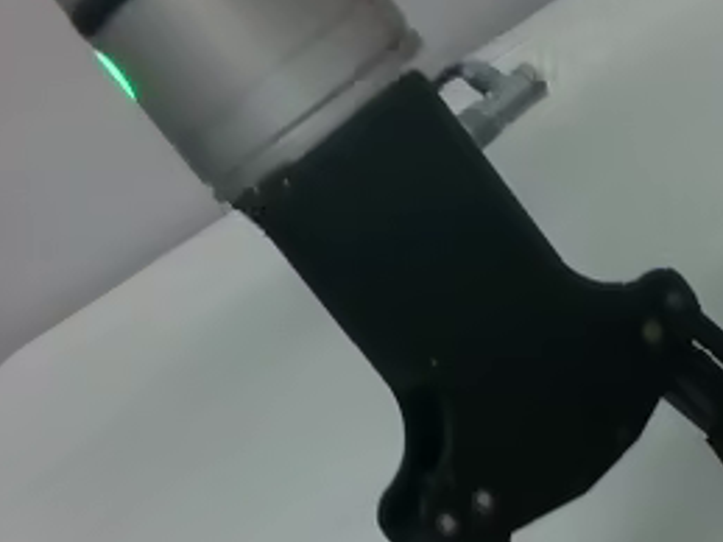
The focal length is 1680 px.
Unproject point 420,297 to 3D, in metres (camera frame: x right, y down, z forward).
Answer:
(0.012, 0.005, 0.354)

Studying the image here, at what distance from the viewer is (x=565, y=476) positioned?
1.193 ft

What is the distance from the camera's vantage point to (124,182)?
84.5 centimetres

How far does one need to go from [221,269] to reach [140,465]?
141 millimetres

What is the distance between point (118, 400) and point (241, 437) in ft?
0.342

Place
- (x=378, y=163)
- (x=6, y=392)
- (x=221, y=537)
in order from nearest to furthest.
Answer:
(x=378, y=163) < (x=221, y=537) < (x=6, y=392)

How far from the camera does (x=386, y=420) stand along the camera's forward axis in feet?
1.975

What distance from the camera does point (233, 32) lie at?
0.339 m

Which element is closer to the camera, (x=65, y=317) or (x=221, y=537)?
(x=221, y=537)

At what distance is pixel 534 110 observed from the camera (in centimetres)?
74.8

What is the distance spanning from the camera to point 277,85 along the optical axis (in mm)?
341

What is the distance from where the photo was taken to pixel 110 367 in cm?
77.3

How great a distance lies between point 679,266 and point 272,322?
20.5cm

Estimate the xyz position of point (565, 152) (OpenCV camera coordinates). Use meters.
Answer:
(0.084, -0.049, 0.698)

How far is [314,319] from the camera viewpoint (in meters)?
0.699

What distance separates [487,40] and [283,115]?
0.540m

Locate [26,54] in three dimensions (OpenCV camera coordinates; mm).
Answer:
(-152, -98, 812)

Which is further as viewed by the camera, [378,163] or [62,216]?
[62,216]

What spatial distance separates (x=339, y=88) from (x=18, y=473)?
1.426 feet

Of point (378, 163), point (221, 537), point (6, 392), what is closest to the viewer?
point (378, 163)

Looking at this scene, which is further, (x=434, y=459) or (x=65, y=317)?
(x=65, y=317)

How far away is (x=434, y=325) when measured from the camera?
13.96 inches

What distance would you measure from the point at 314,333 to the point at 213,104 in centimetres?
35.1
